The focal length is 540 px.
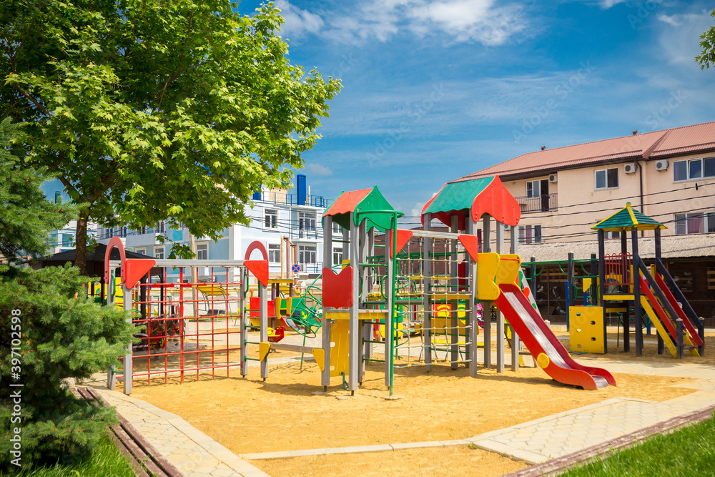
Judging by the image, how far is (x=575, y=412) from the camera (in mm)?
6859

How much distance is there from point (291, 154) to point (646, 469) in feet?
34.7

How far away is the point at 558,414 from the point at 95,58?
36.4 ft

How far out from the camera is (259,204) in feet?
156

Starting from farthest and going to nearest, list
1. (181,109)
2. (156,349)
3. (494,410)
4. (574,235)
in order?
(574,235), (156,349), (181,109), (494,410)

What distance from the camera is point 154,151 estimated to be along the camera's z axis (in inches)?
416

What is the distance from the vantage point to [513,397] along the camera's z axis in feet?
27.0

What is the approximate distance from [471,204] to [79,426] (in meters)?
8.51

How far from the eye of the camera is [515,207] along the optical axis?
11922 millimetres

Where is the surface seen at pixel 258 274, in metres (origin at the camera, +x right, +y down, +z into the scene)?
(-1.92, 0.71, 10.42)

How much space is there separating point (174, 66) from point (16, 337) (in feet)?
29.8

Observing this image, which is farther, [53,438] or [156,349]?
[156,349]

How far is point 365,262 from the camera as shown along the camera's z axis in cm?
938

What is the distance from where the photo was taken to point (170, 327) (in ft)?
50.6

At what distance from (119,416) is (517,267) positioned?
7.56m

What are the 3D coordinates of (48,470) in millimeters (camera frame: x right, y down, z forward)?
(-2367, 1773, 4109)

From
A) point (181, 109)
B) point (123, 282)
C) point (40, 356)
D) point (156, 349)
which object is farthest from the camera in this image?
point (156, 349)

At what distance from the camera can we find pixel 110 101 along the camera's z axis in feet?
35.3

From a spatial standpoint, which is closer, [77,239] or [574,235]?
[77,239]

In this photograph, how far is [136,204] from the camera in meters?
11.0

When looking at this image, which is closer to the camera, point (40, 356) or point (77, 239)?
point (40, 356)

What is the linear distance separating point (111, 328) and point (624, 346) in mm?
13743

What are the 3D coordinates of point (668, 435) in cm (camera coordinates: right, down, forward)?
(309, 197, 535)
